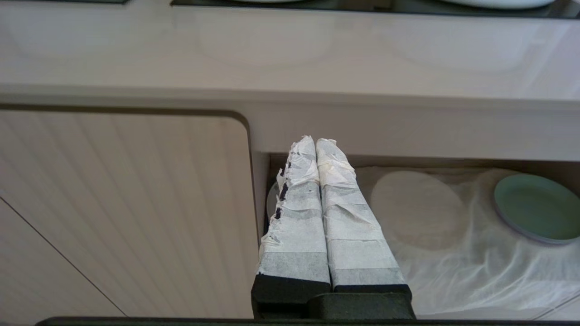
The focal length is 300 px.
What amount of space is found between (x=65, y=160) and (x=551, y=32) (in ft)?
2.442

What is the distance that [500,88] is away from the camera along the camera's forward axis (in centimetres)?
33.9

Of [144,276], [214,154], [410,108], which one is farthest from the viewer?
[144,276]

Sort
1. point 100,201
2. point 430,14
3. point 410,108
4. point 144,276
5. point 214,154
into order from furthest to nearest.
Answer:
point 144,276
point 430,14
point 100,201
point 214,154
point 410,108

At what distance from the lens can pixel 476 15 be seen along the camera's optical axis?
1.685 ft

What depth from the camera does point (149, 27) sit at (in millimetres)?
431

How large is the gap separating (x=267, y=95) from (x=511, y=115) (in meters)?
0.283

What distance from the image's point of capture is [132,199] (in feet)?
1.457

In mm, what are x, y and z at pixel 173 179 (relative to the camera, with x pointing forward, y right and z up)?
(410, -162, -19)

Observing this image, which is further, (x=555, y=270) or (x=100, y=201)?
(x=555, y=270)

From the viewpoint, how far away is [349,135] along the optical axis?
363 millimetres

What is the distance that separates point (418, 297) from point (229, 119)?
25.19 inches

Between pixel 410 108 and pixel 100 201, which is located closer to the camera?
pixel 410 108

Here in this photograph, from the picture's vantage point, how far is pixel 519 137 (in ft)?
1.210

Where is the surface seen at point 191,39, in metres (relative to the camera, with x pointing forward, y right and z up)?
(0.405, -0.135, 0.173)

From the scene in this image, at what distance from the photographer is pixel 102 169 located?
0.399m

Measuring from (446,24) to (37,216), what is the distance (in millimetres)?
736

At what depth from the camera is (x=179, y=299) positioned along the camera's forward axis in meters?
0.709

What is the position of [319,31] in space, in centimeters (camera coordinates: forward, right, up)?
(43.7, 4.3, 19.9)

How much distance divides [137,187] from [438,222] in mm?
646

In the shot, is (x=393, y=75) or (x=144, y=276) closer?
(x=393, y=75)

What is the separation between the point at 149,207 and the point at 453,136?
44.0cm

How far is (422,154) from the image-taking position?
1.273 ft
